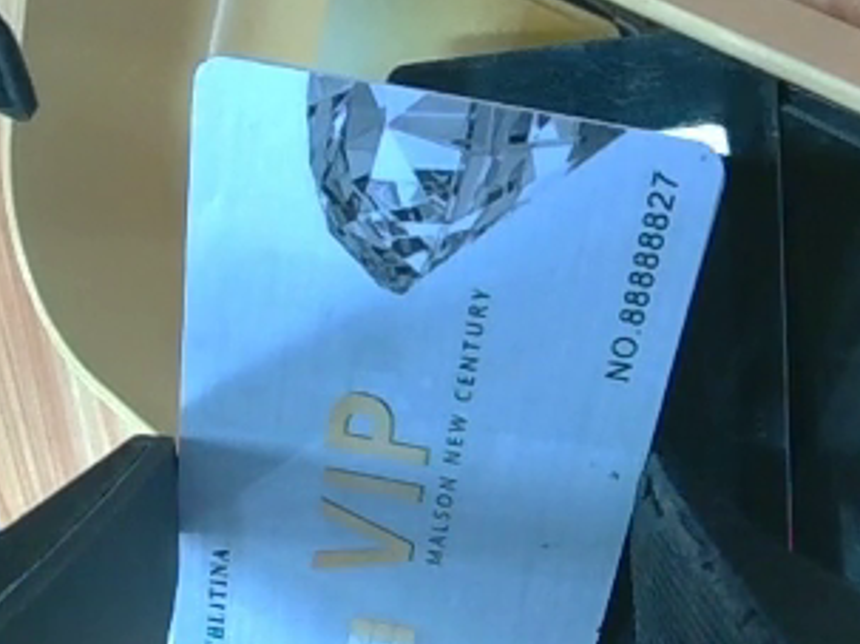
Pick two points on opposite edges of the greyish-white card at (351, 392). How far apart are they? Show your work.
Real size ~ 5.3 cm
Endpoints: (182, 362), (649, 446)
Size in pixels = sqrt((649 - 182)**2 + (446 - 362)**2) = 474 px
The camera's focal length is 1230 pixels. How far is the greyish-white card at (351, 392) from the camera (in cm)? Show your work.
Depth = focal length * real size / size in pixels = 1230 * 5.3 / 474 = 13.8 cm
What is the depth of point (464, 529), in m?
0.144
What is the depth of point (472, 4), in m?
0.172
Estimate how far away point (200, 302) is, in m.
0.135
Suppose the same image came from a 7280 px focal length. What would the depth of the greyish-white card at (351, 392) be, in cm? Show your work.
Depth = focal length * real size / size in pixels = 7280 * 5.3 / 474 = 81.4 cm
